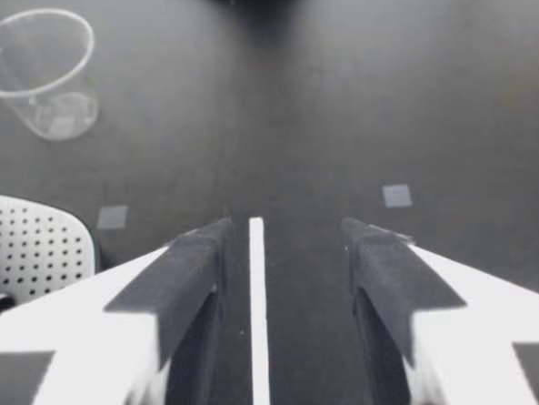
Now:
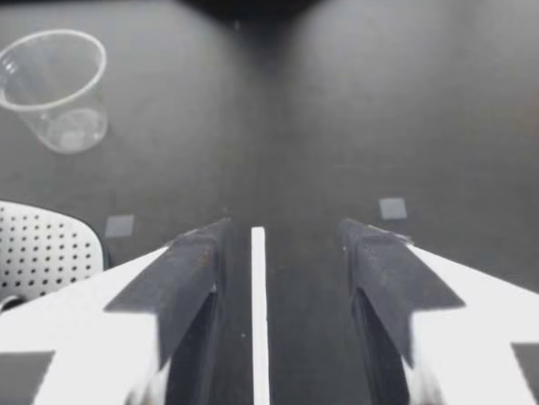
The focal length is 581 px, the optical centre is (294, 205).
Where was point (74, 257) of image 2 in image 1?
[65, 252]
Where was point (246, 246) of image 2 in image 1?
[244, 239]
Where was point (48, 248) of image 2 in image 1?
[37, 243]
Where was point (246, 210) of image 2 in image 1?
[245, 200]
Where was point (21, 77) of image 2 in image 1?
[5, 61]
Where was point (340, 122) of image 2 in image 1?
[341, 105]
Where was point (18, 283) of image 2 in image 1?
[6, 280]
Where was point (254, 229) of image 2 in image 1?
[251, 220]
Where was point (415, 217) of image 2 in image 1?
[419, 205]
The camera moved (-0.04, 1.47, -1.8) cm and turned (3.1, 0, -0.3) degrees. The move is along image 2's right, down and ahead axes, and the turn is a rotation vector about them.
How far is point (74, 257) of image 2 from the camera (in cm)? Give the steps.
In image 1: (65, 252)
Lens distortion: small
Corrected for the turn = (65, 252) rotated by (-3.1, 0, 0.3) degrees = (63, 283)
Shift in y = 283 − 257 = 26 px
Pixels from centre = 283 − 205 = 78 px
Depth = (focal length × move down − pixels from centre × move ahead) ÷ shift = (581 × 1.47 − 78 × (-1.8)) ÷ 26 = (854.07 − (-140.4)) ÷ 26 = 994.47 ÷ 26 = 38.2 cm
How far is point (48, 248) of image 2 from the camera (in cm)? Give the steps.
In image 1: (37, 243)
Lens distortion: small
Corrected for the turn = (37, 243) rotated by (-3.1, 0, 0.3) degrees = (35, 273)
Shift in y = 273 − 248 = 25 px
Pixels from centre = 273 − 205 = 68 px
Depth = (focal length × move down − pixels from centre × move ahead) ÷ shift = (581 × 1.47 − 68 × (-1.8)) ÷ 25 = (854.07 − (-122.4)) ÷ 25 = 976.47 ÷ 25 = 39.1 cm
